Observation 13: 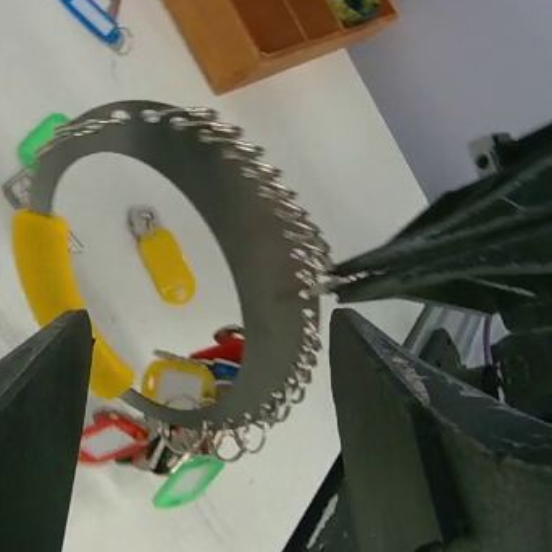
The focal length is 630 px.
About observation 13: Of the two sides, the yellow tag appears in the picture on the left.
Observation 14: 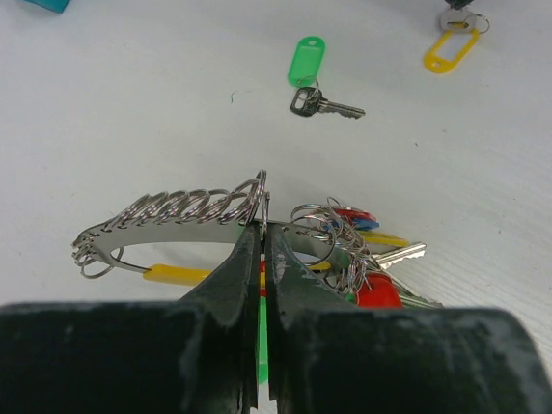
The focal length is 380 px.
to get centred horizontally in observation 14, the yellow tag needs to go left.
